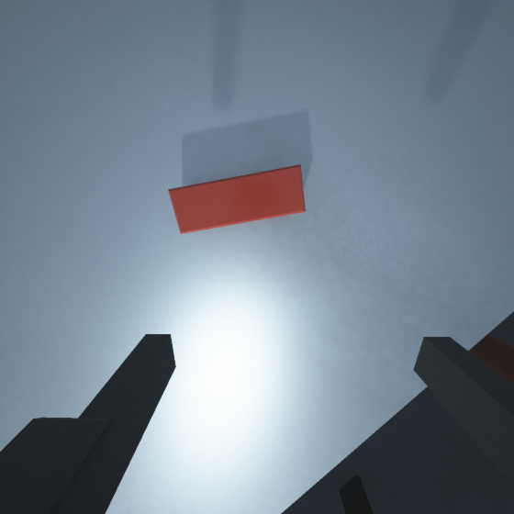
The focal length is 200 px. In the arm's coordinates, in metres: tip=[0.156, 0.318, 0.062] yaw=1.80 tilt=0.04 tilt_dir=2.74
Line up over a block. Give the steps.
Block: pixel (239, 199)
Where the gripper would land: (274, 273)
Error right in the image ~ -0.028 m
Error up in the image ~ 0.064 m
Image right, in the arm's axes = (cos(yaw), sin(yaw)) = (cos(1.80), sin(1.80)) = (-0.227, 0.974)
Image up, in the arm's axes = (-sin(yaw), cos(yaw)) = (-0.974, -0.227)
Move = error right * image right + error up * image up = -0.028 * (-0.227, 0.974) + 0.064 * (-0.974, -0.227) = (-0.056, -0.042) m
New position = tip + move = (0.156, 0.318) + (-0.056, -0.042) = (0.100, 0.276) m
Length of the move = sqrt((-0.056)**2 + (-0.042)**2) = 0.070 m
Lined up before moving (within 0.02 m)? 0.070 >= 0.02, so no
